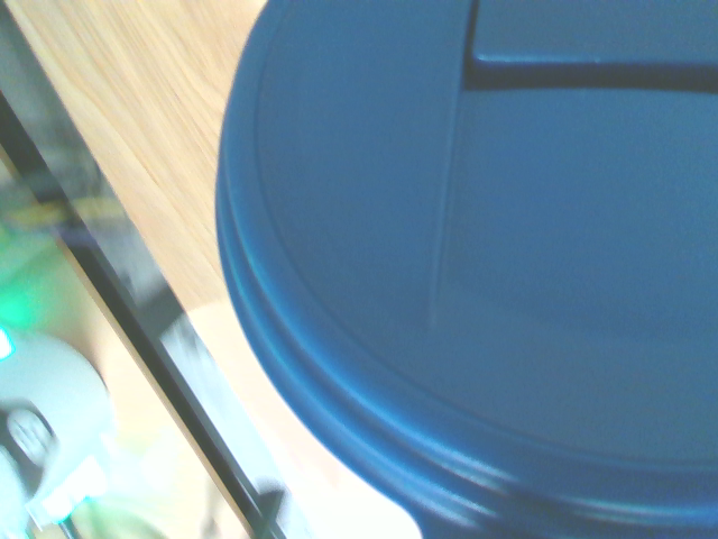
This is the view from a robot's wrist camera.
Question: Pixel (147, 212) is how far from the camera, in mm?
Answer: About 470 millimeters from the camera.

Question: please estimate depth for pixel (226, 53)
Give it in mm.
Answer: Maybe 421 millimeters.

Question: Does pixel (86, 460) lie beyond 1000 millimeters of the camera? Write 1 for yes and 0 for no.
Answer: 0

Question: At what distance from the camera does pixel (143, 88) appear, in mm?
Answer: Somewhere near 436 millimeters.

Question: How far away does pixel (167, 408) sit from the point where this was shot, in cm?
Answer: Depth: 68.5 centimeters.

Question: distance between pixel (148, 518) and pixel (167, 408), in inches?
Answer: About 5.9 inches apart.

